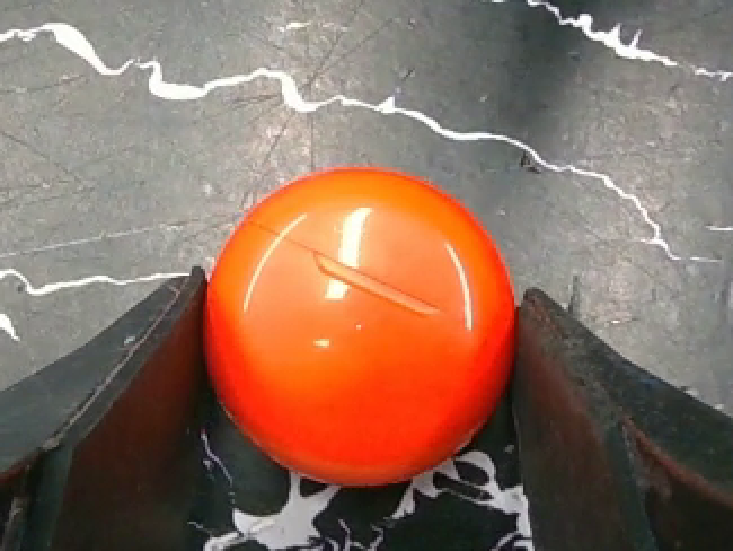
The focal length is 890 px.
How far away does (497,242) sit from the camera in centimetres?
15.7

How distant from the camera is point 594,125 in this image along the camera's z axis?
0.522 ft

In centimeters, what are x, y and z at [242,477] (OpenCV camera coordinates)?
(-2.1, 3.4, 15.3)

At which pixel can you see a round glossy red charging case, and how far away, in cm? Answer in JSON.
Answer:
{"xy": [359, 324], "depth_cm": 13.0}

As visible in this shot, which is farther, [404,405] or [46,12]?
[46,12]

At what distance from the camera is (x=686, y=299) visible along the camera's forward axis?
0.16 metres

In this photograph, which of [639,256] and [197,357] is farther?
[639,256]

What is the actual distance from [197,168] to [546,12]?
70 millimetres

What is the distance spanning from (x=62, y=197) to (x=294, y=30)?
0.05 meters

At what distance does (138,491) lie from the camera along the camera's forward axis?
0.344ft

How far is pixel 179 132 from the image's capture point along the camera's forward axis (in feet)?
0.51

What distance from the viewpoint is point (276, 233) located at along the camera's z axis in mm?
133

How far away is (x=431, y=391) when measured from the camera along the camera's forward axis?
13.1cm

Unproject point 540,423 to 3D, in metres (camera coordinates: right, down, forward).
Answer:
(0.024, 0.020, 0.124)

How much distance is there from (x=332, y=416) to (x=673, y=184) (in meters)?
0.08

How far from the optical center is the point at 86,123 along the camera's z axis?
15.6cm

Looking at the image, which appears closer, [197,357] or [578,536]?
[578,536]

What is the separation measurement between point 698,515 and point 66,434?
0.188 ft
